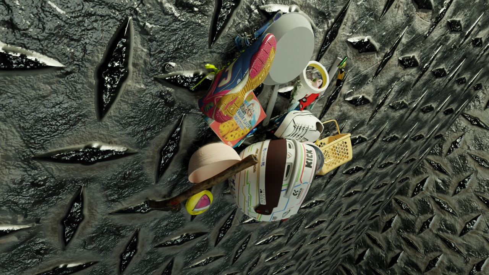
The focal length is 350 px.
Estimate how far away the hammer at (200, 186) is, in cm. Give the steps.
Opposite edges: (151, 208), (258, 160)
Real size parallel to the image plane ≈ 31.5 cm
Size in pixels = √((258 − 151)² + (208 − 160)²) = 117 px
Distance = focal length × real size ÷ size in pixels = 350 × 31.5 ÷ 117 = 94.2 cm
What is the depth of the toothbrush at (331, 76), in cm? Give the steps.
Opposite edges: (340, 58), (309, 109)
Real size parallel to the image plane ≈ 19.3 cm
Size in pixels = √((340 − 309)² + (109 − 58)²) = 60 px
Distance = focal length × real size ÷ size in pixels = 350 × 19.3 ÷ 60 = 112.6 cm
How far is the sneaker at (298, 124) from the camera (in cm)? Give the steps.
Opposite edges: (276, 129), (323, 129)
Real size parallel to the image plane ≈ 14.7 cm
Size in pixels = 323 − 276 = 47 px
Distance = focal length × real size ÷ size in pixels = 350 × 14.7 ÷ 47 = 109.5 cm
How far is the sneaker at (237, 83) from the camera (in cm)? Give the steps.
Opposite edges: (274, 35), (206, 116)
Real size parallel to the image plane ≈ 24.5 cm
Size in pixels = √((274 − 206)² + (116 − 35)²) = 106 px
Distance = focal length × real size ÷ size in pixels = 350 × 24.5 ÷ 106 = 80.9 cm
